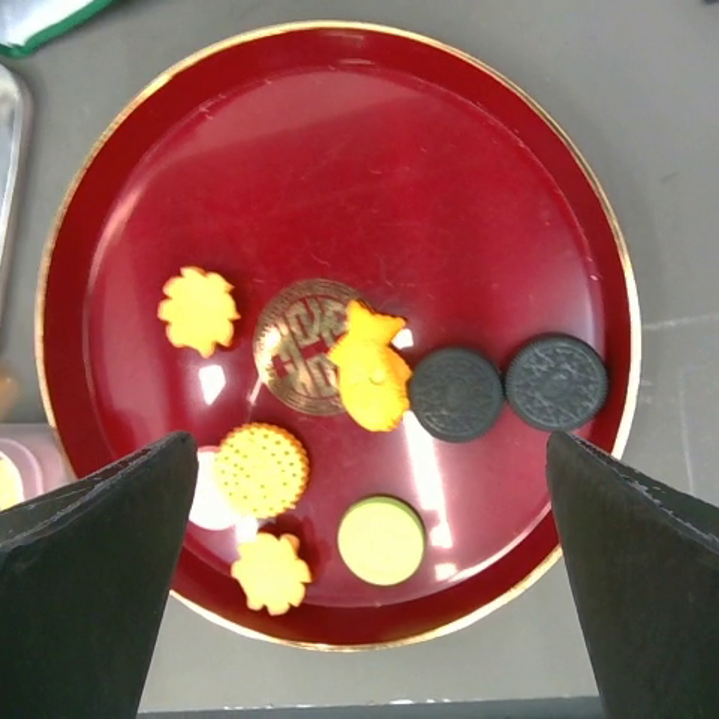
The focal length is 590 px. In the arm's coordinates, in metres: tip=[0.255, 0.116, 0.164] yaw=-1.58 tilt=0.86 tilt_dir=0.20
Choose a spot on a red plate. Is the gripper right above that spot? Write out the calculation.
Red plate: at (343, 158)
Where the gripper would land: (438, 396)
Error right in the picture ≈ -0.049 m
Error up in the picture ≈ 0.117 m
Picture right, in the arm's axes = (cos(yaw), sin(yaw)) = (cos(-1.58), sin(-1.58)) = (-0.009, -1.000)
Picture up, in the arm's axes = (-sin(yaw), cos(yaw)) = (1.000, -0.009)
Move = error right · picture right + error up · picture up = -0.049 · (-0.009, -1.000) + 0.117 · (1.000, -0.009) = (0.117, 0.048) m
New position = tip + move = (0.255, 0.116) + (0.117, 0.048) = (0.372, 0.164) m
Distance to move = √(0.117² + 0.048²) = 0.126 m
Lined up (within 0.02 m)? 0.126 ≥ 0.02, so no
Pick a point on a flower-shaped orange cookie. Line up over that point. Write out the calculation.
Flower-shaped orange cookie: at (273, 577)
Where the gripper would land: (438, 396)
Error right in the picture ≈ -0.086 m
Error up in the picture ≈ -0.097 m
Picture right, in the arm's axes = (cos(yaw), sin(yaw)) = (cos(-1.58), sin(-1.58)) = (-0.009, -1.000)
Picture up, in the arm's axes = (-sin(yaw), cos(yaw)) = (1.000, -0.009)
Move = error right · picture right + error up · picture up = -0.086 · (-0.009, -1.000) + (-0.097) · (1.000, -0.009) = (-0.096, 0.087) m
New position = tip + move = (0.255, 0.116) + (-0.096, 0.087) = (0.159, 0.203) m
Distance to move = √((-0.096)² + 0.087²) = 0.130 m
Already lined up (within 0.02 m)? 0.130 ≥ 0.02, so no
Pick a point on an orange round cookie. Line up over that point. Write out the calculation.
Orange round cookie: at (259, 460)
Where the gripper would land: (438, 396)
Error right in the picture ≈ -0.092 m
Error up in the picture ≈ -0.035 m
Picture right, in the arm's axes = (cos(yaw), sin(yaw)) = (cos(-1.58), sin(-1.58)) = (-0.009, -1.000)
Picture up, in the arm's axes = (-sin(yaw), cos(yaw)) = (1.000, -0.009)
Move = error right · picture right + error up · picture up = -0.092 · (-0.009, -1.000) + (-0.035) · (1.000, -0.009) = (-0.034, 0.092) m
New position = tip + move = (0.255, 0.116) + (-0.034, 0.092) = (0.221, 0.208) m
Distance to move = √((-0.034)² + 0.092²) = 0.098 m
Already lined up (within 0.02 m)? 0.098 ≥ 0.02, so no
